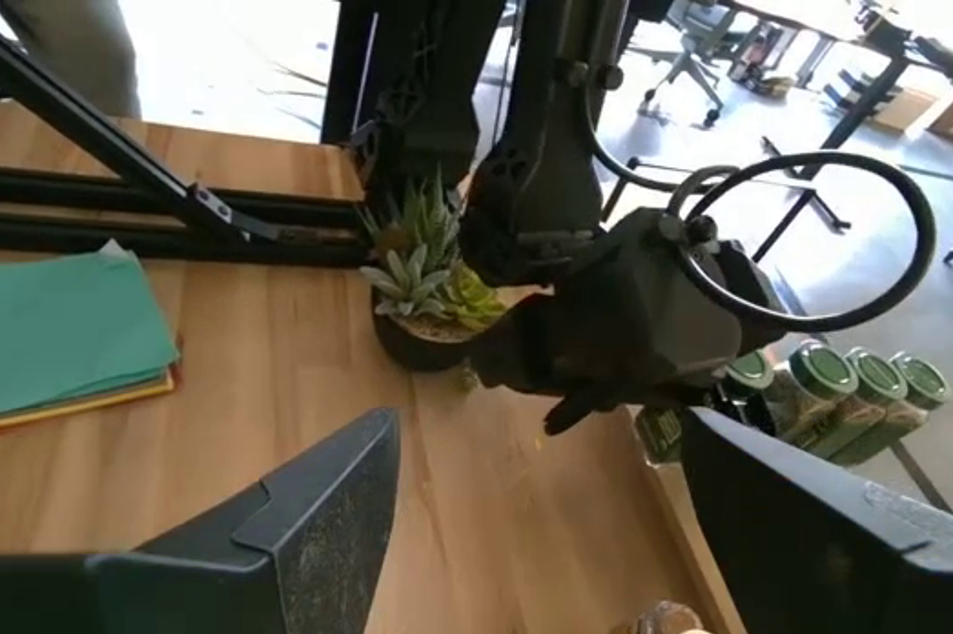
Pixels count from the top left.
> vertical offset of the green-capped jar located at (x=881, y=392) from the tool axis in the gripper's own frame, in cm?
down: 12.6 centimeters
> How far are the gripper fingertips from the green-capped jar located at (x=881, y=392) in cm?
39.1 centimeters
